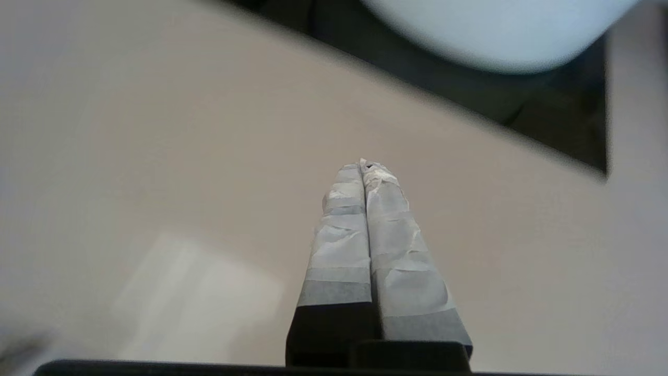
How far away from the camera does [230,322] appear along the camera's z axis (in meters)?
0.20

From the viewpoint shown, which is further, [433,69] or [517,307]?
[433,69]

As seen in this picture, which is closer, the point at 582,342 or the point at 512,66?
the point at 582,342

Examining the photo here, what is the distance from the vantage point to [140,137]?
242mm

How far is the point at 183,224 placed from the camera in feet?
0.73

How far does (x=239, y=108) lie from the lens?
0.873ft

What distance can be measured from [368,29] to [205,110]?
0.17 metres

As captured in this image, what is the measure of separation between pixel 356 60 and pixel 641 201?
0.29 meters

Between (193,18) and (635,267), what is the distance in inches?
16.95

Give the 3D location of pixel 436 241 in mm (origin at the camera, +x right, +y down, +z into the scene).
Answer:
(75, 39, 251)

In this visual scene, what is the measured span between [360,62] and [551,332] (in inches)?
10.38

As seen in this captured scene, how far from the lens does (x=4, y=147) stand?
22.1cm

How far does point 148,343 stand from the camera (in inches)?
7.61

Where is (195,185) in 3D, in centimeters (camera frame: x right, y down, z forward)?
(-9.9, -0.3, 23.5)

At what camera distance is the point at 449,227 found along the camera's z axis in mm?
258

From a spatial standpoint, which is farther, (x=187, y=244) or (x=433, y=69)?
(x=433, y=69)

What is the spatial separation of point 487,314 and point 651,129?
0.28 m

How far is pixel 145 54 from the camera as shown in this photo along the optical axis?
0.27 m

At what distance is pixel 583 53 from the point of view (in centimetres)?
36.6

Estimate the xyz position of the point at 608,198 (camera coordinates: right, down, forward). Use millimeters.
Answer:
(244, 8, 297)

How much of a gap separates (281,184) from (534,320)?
20.9cm
